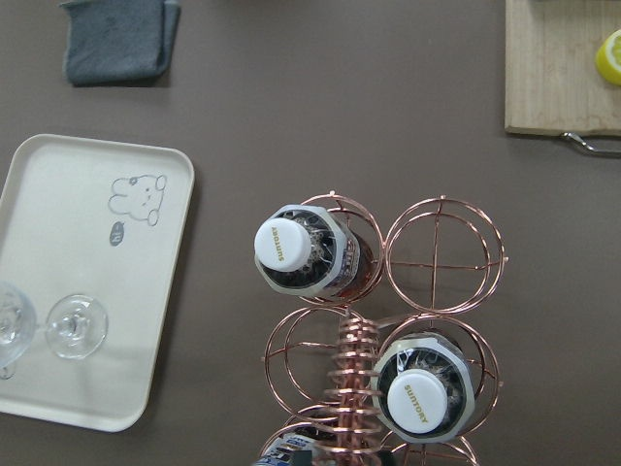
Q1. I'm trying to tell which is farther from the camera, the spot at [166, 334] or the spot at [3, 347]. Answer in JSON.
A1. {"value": "spot at [166, 334]"}

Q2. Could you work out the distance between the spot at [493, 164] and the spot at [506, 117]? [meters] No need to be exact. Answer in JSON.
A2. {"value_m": 0.05}

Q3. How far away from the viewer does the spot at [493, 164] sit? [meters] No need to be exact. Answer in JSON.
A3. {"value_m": 0.50}

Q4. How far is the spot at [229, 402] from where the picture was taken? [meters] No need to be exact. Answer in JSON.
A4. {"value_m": 0.47}

